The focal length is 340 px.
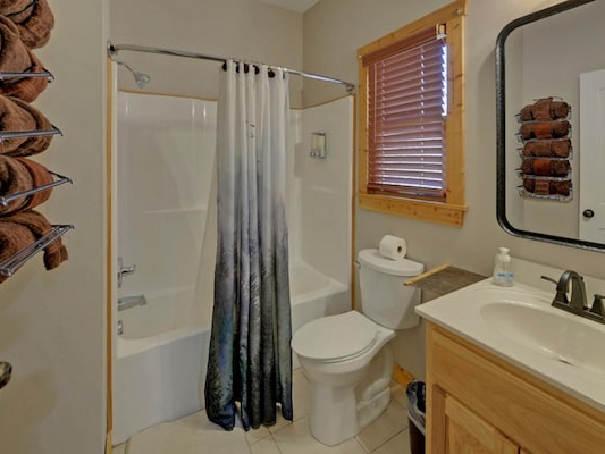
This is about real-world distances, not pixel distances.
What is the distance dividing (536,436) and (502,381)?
14cm

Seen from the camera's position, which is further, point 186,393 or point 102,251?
point 186,393

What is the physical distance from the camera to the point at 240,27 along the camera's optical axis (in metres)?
2.61

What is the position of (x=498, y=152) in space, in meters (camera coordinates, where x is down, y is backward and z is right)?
(-0.32, -1.42, 0.84)

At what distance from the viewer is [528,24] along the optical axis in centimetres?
129

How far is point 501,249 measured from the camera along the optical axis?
1380 millimetres

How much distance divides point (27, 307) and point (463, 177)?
169 centimetres

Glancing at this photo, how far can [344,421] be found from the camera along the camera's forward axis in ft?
5.50

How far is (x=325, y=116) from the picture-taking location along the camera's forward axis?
2.50 metres

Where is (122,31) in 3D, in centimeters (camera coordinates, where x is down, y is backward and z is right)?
(-126, -228, -115)

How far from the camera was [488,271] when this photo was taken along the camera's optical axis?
150 cm

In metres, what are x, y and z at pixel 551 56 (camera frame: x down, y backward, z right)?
(-0.65, -1.24, 0.94)

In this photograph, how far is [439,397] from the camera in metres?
1.14

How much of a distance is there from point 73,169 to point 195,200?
1.51 m

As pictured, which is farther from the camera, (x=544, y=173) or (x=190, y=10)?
(x=190, y=10)

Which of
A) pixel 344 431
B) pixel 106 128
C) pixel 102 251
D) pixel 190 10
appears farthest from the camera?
pixel 190 10

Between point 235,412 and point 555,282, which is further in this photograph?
point 235,412

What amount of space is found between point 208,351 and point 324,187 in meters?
1.37

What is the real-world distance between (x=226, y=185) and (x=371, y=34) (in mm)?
1306

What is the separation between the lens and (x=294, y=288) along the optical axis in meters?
2.73

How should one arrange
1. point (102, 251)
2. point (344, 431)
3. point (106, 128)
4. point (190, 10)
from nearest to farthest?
point (102, 251) → point (106, 128) → point (344, 431) → point (190, 10)

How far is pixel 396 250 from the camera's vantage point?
1.85 metres

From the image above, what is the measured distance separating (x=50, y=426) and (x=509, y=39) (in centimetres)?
210
